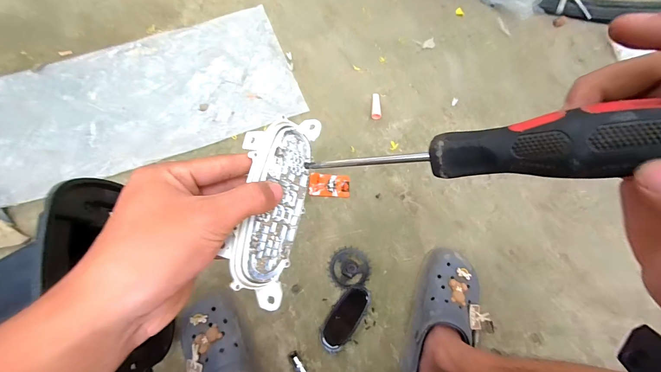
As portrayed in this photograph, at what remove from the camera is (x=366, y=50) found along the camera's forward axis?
766mm

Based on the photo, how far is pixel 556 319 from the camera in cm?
56.6

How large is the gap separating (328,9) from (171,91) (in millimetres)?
475

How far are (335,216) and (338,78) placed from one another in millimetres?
365

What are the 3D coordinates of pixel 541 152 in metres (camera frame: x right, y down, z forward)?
(0.098, -0.015, 0.134)

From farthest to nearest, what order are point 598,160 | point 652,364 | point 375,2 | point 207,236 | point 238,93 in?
point 375,2 > point 238,93 > point 652,364 > point 207,236 > point 598,160

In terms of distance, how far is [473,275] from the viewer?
0.550 metres

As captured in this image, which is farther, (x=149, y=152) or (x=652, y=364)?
(x=149, y=152)

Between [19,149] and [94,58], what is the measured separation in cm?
27.2

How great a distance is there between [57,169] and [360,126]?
26.71 inches

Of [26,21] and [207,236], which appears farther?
[26,21]

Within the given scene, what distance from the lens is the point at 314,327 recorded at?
55.8cm

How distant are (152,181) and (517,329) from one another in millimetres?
684

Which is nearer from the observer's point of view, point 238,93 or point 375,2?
point 238,93

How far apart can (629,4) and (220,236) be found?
1218mm

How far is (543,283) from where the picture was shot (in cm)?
59.0

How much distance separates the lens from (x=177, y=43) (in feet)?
2.462

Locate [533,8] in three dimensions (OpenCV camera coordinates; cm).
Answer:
(57.0, -49.8, 81.3)

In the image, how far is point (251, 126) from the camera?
69.3cm

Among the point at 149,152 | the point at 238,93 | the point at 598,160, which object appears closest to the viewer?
the point at 598,160

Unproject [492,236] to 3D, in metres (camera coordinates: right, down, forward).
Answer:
(0.349, 0.109, 0.623)

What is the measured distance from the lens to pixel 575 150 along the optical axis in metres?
0.126

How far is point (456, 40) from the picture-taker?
0.785 meters
